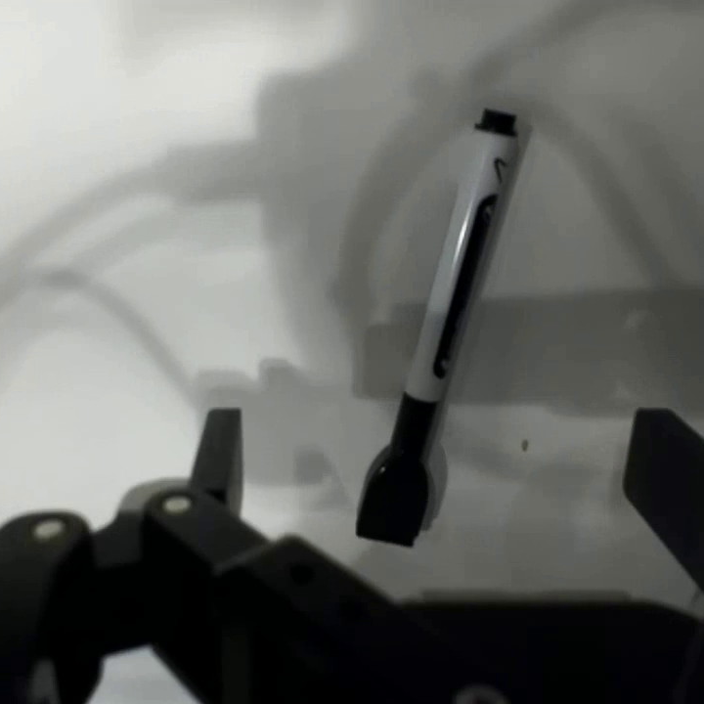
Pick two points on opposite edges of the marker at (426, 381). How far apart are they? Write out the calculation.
Real span ≈ 12.0 cm
Endpoints: (387, 541), (494, 110)
Apparent span = √((494 − 387)² + (541 − 110)²) = 444 px
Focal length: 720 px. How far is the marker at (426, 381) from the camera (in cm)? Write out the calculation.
Depth = focal length × real span / apparent span = 720 × 12.0 / 444 = 19.5 cm
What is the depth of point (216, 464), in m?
0.13
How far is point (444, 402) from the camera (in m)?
0.20
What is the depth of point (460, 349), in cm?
19.7
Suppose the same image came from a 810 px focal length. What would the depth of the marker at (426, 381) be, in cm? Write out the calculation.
Depth = focal length × real span / apparent span = 810 × 12.0 / 444 = 21.9 cm
